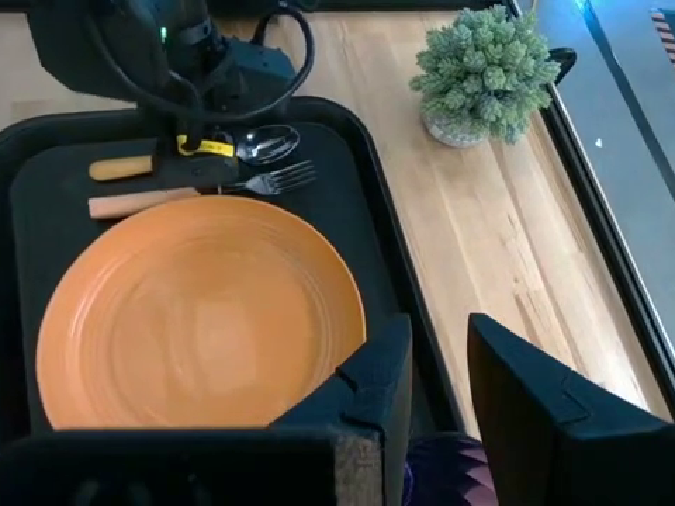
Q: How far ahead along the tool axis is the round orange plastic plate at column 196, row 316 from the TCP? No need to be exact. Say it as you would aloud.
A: twenty-six centimetres
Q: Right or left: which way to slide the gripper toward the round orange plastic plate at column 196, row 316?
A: left
